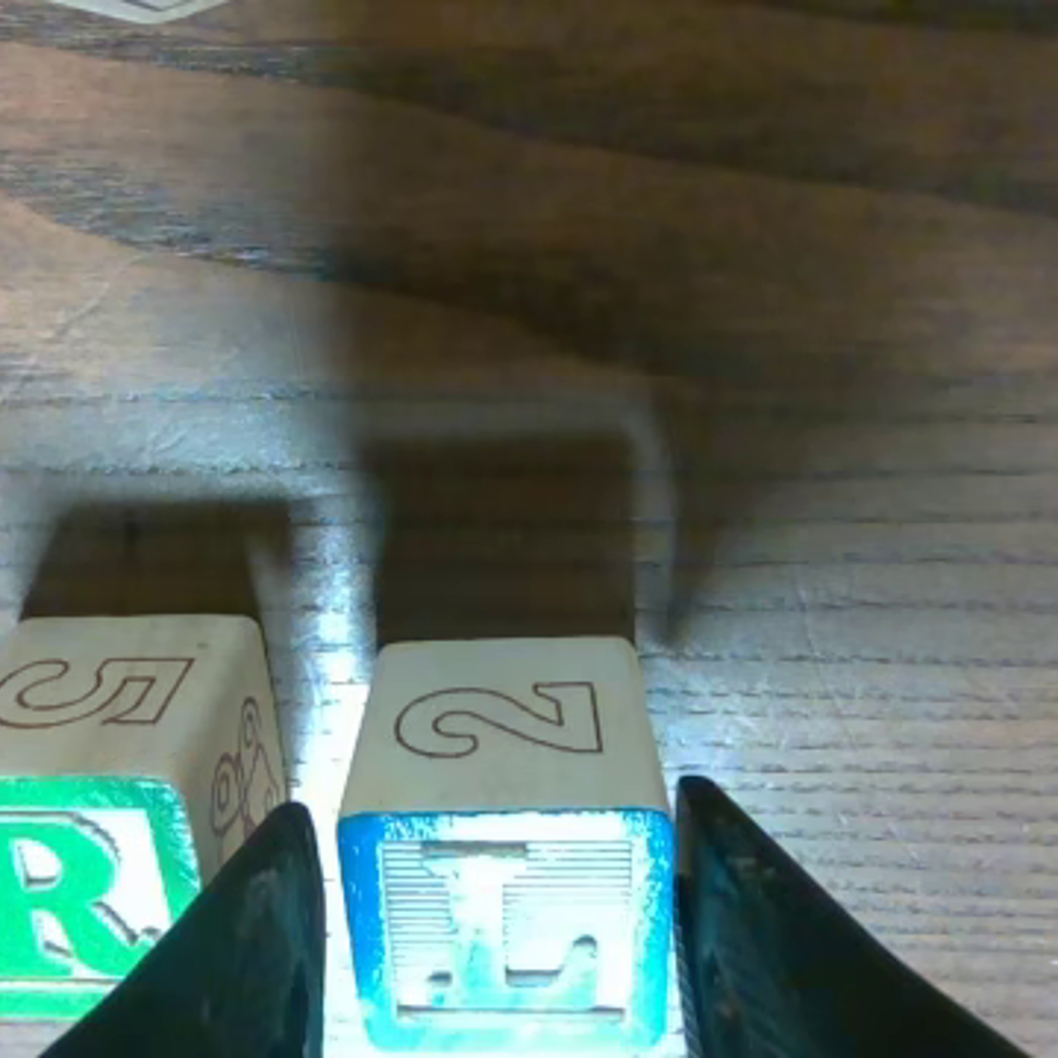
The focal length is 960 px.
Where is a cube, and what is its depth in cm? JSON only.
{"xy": [501, 833], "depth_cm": 8.4}
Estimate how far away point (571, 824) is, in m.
0.083
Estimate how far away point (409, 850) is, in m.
0.085
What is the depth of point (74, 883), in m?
0.089
